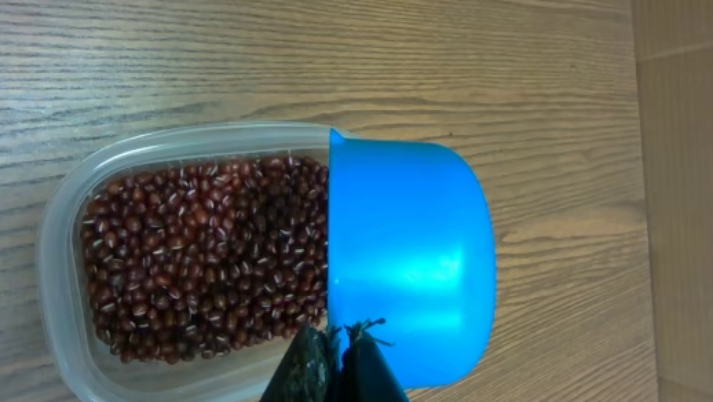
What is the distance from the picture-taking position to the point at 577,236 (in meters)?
0.453

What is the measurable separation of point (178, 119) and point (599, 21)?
44.9cm

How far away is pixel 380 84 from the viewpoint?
318 millimetres

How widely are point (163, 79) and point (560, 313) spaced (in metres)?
0.405

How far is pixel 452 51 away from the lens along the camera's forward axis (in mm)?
356

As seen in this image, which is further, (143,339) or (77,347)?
(143,339)

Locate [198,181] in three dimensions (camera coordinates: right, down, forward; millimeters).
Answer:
(-74, -9, 209)

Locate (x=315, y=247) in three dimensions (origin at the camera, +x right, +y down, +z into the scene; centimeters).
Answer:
(-2.1, 2.4, 23.4)

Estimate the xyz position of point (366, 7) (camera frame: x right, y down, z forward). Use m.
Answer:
(0.007, -0.136, 0.311)

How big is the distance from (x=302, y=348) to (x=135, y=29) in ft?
0.720

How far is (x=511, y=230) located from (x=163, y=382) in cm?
30.4

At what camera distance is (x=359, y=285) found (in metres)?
0.106

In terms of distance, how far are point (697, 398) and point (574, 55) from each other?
0.414 meters

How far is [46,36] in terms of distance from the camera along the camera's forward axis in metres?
0.209

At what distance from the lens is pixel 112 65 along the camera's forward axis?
0.225m

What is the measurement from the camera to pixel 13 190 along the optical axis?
20.4 centimetres

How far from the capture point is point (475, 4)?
37.0cm

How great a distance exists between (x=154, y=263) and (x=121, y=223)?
2.2 cm

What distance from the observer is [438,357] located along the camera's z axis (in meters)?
0.114

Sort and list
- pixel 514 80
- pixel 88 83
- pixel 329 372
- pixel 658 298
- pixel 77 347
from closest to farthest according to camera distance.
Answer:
pixel 329 372, pixel 77 347, pixel 88 83, pixel 514 80, pixel 658 298

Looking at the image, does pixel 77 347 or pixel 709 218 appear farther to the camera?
pixel 709 218

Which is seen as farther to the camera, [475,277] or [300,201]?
[300,201]

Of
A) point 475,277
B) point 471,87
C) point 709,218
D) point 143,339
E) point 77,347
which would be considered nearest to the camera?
point 475,277
